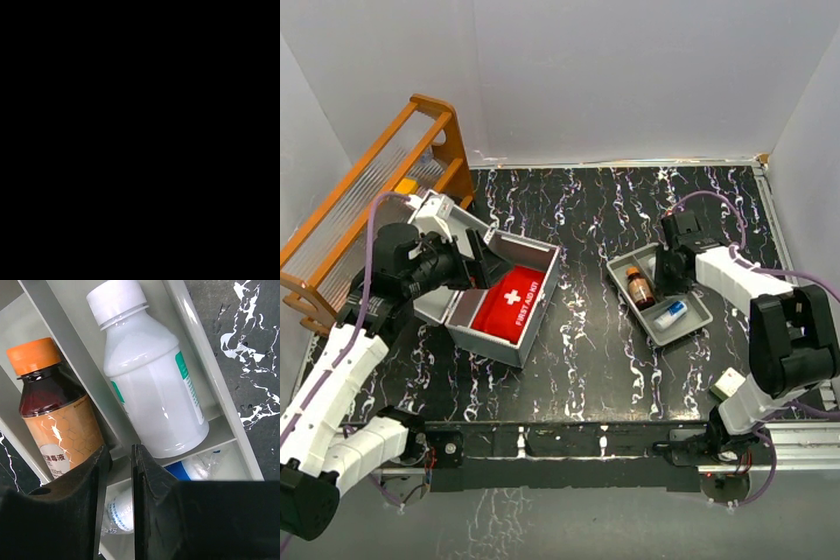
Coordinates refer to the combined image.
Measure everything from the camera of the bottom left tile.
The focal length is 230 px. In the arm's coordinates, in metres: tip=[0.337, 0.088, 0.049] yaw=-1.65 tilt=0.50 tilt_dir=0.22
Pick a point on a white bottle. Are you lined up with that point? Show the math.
White bottle: pixel (149, 379)
Going straight down, the gripper lands at: (121, 444)
Gap right in the image ≈ 0.018 m
Gap up in the image ≈ 0.048 m
Image right, in the arm's axes = (cos(yaw), sin(yaw)) = (cos(-1.65), sin(-1.65)) = (-0.079, -0.997)
Image up, in the arm's axes = (-sin(yaw), cos(yaw)) = (0.997, -0.079)
Move = gap right × image right + gap up × image up = 0.018 × (-0.079, -0.997) + 0.048 × (0.997, -0.079) = (0.046, -0.022) m
New position = tip + move = (0.337, 0.088) + (0.046, -0.022) = (0.383, 0.066) m
Distance to move = √(0.046² + (-0.022)²) = 0.051 m
Lined up (within 0.02 m)? 0.051 ≥ 0.02, so no
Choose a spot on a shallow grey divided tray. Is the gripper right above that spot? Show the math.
Shallow grey divided tray: pixel (202, 356)
Going straight down, the gripper lands at: (121, 444)
Gap right in the image ≈ 0.045 m
Gap up in the image ≈ 0.059 m
Image right, in the arm's axes = (cos(yaw), sin(yaw)) = (cos(-1.65), sin(-1.65)) = (-0.079, -0.997)
Image up, in the arm's axes = (-sin(yaw), cos(yaw)) = (0.997, -0.079)
Move = gap right × image right + gap up × image up = 0.045 × (-0.079, -0.997) + 0.059 × (0.997, -0.079) = (0.055, -0.050) m
New position = tip + move = (0.337, 0.088) + (0.055, -0.050) = (0.392, 0.038) m
Distance to move = √(0.055² + (-0.050)²) = 0.074 m
Lined up (within 0.02 m)? 0.074 ≥ 0.02, so no
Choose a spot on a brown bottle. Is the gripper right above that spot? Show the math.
Brown bottle: pixel (56, 426)
Going straight down, the gripper lands at: (121, 444)
Gap right in the image ≈ -0.036 m
Gap up in the image ≈ 0.017 m
Image right, in the arm's axes = (cos(yaw), sin(yaw)) = (cos(-1.65), sin(-1.65)) = (-0.079, -0.997)
Image up, in the arm's axes = (-sin(yaw), cos(yaw)) = (0.997, -0.079)
Move = gap right × image right + gap up × image up = -0.036 × (-0.079, -0.997) + 0.017 × (0.997, -0.079) = (0.020, 0.035) m
New position = tip + move = (0.337, 0.088) + (0.020, 0.035) = (0.357, 0.123) m
Distance to move = √(0.020² + 0.035²) = 0.040 m
Lined up (within 0.02 m)? 0.040 ≥ 0.02, so no
